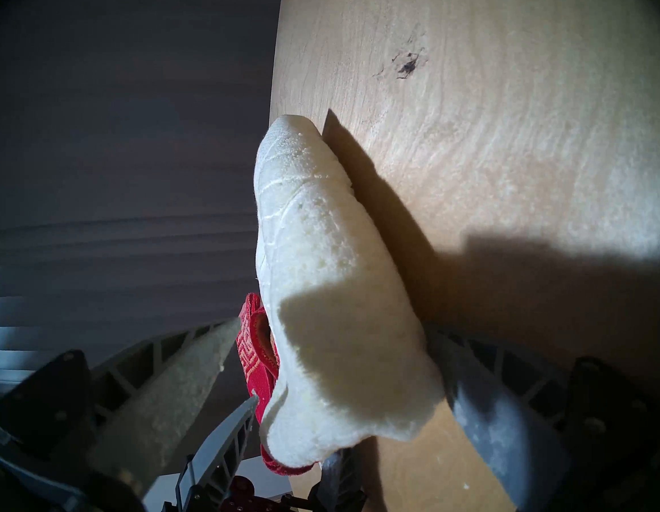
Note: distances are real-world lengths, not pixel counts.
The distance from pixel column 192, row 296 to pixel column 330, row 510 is 48.6 in.
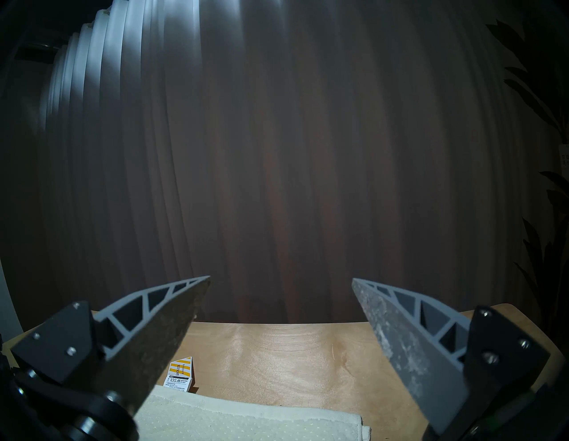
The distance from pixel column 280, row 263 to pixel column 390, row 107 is 31.0 in.
